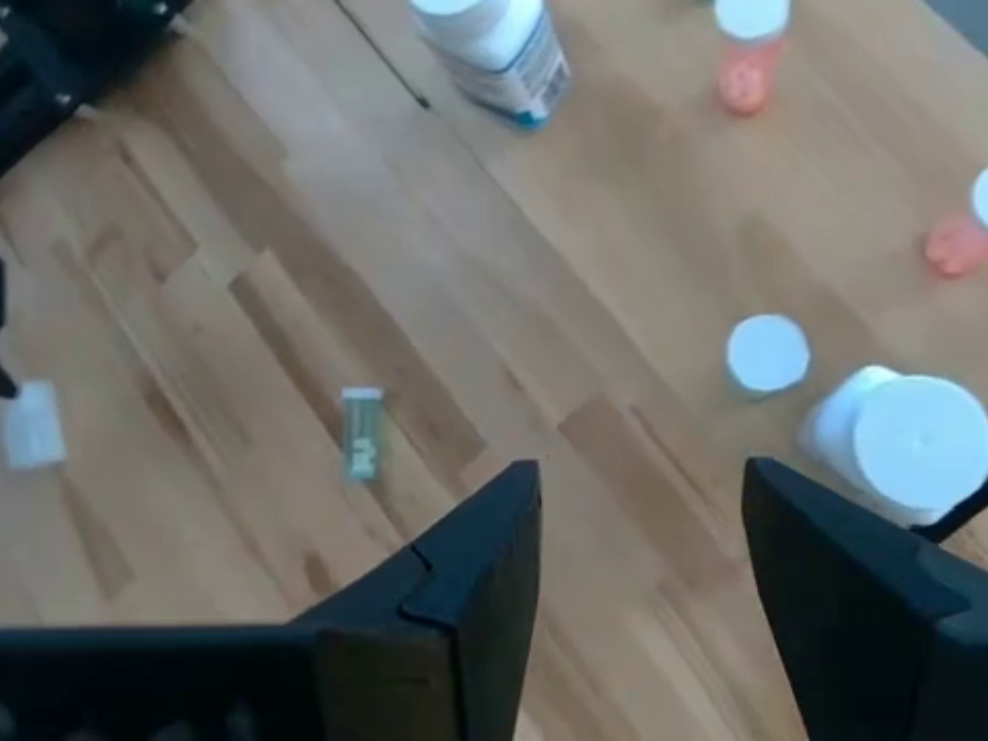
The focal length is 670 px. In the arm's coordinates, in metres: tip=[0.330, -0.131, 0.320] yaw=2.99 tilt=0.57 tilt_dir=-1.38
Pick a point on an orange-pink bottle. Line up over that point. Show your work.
Orange-pink bottle: at (756, 33)
Going straight down, the gripper lands at: (713, 487)
Error right in the image ≈ 0.026 m
Error up in the image ≈ 0.163 m
Image right, in the arm's axes = (cos(yaw), sin(yaw)) = (cos(2.99), sin(2.99)) = (-0.989, 0.151)
Image up, in the arm's axes = (-sin(yaw), cos(yaw)) = (-0.151, -0.989)
Move = error right × image right + error up × image up = 0.026 × (-0.989, 0.151) + 0.163 × (-0.151, -0.989) = (-0.050, -0.157) m
Target = tip + move = (0.330, -0.131) + (-0.050, -0.157) = (0.280, -0.288) m
Distance to move = √((-0.050)² + (-0.157)²) = 0.165 m
Lined up before moving (within 0.02 m)? 0.165 ≥ 0.02, so no
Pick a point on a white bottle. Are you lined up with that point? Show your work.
White bottle: at (490, 40)
Going straight down, the gripper lands at: (713, 487)
Error right in the image ≈ -0.073 m
Error up in the image ≈ 0.169 m
Image right, in the arm's axes = (cos(yaw), sin(yaw)) = (cos(2.99), sin(2.99)) = (-0.989, 0.151)
Image up, in the arm's axes = (-sin(yaw), cos(yaw)) = (-0.151, -0.989)
Move = error right × image right + error up × image up = -0.073 × (-0.989, 0.151) + 0.169 × (-0.151, -0.989) = (0.047, -0.178) m
Target = tip + move = (0.330, -0.131) + (0.047, -0.178) = (0.377, -0.309) m
Distance to move = √(0.047² + (-0.178)²) = 0.184 m
Lined up (within 0.02 m)? 0.184 ≥ 0.02, so no
